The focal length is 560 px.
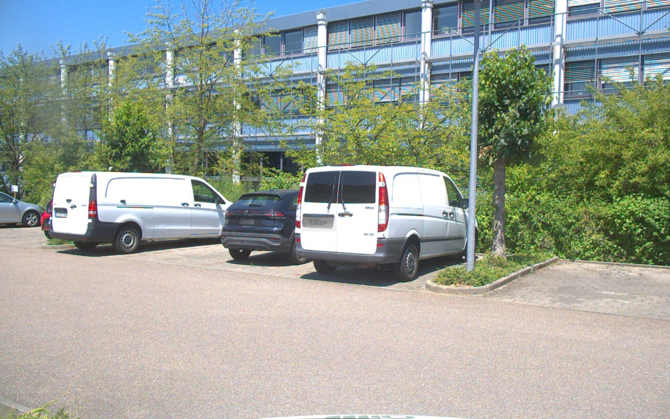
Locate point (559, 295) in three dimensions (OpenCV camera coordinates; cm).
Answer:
(320, 125, 823)

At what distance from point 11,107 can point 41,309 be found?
27.9m

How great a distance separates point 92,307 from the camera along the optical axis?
7620mm

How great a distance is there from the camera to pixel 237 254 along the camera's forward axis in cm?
1216

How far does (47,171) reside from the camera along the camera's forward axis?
3089 cm

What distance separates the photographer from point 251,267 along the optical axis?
11272 mm

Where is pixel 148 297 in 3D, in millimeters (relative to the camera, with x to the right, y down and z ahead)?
(-2816, 1274, 8268)

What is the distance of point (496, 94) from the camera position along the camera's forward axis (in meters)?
9.91

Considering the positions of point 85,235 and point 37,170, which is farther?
point 37,170

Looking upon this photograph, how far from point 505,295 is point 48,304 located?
255 inches

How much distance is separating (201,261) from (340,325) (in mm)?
6353

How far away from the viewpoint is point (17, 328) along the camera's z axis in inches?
258

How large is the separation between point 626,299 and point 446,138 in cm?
1103

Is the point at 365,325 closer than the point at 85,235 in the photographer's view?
Yes

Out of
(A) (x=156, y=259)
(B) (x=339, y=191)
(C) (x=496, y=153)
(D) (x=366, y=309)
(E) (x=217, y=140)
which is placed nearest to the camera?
(D) (x=366, y=309)

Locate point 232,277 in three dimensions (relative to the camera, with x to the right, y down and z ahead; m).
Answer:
(-1.92, 1.21, 10.04)

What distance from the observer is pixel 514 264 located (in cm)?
1031

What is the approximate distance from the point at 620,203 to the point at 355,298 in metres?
7.03

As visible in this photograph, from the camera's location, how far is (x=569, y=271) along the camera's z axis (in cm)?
1083

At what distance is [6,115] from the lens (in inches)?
1209

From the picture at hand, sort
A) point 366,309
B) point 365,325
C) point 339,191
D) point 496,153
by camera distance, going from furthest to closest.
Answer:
point 496,153, point 339,191, point 366,309, point 365,325

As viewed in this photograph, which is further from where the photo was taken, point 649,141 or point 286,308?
point 649,141

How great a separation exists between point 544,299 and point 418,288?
1851mm
